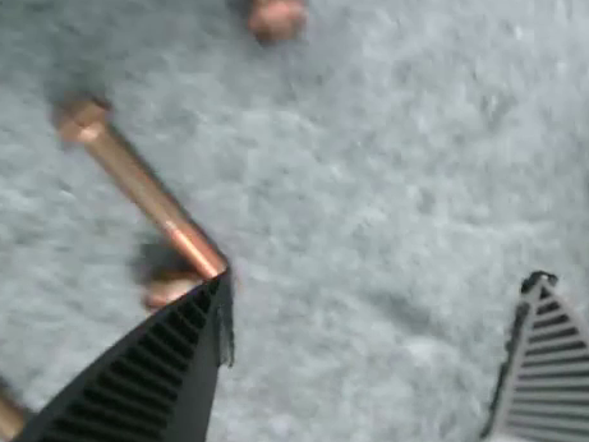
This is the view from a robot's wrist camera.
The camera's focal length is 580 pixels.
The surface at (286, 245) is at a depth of 18 cm.
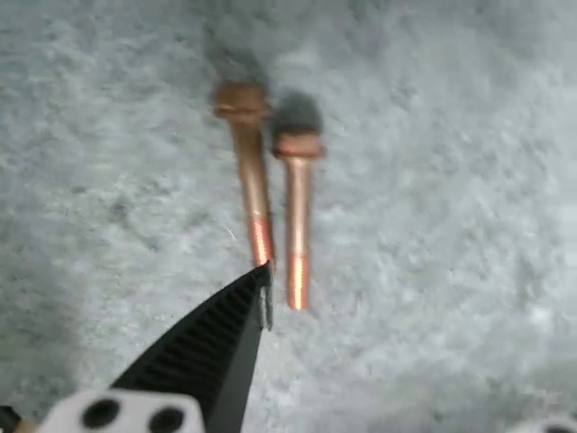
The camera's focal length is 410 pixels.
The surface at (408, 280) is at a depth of 18 cm.
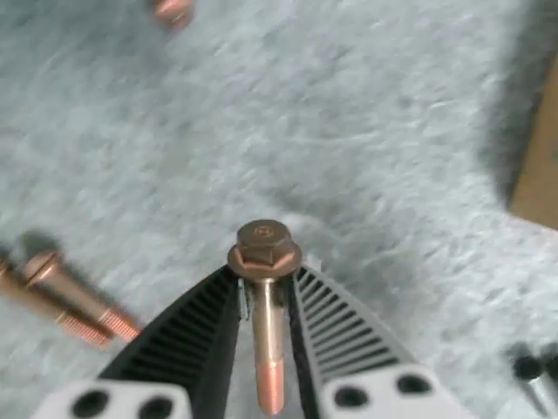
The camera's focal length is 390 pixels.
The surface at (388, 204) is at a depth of 22 cm.
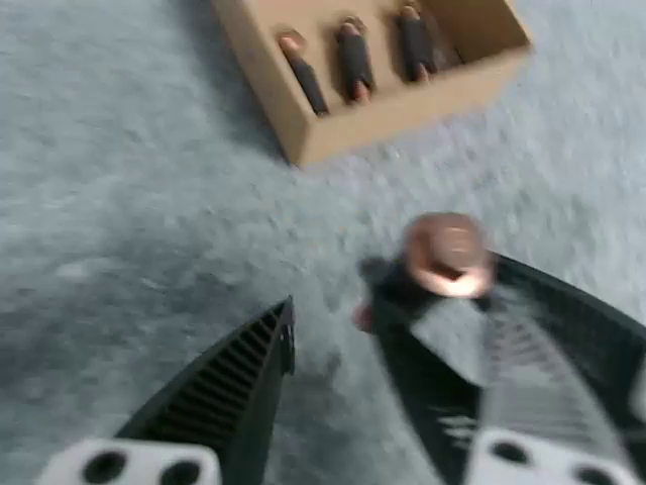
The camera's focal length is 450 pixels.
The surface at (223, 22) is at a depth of 27 cm.
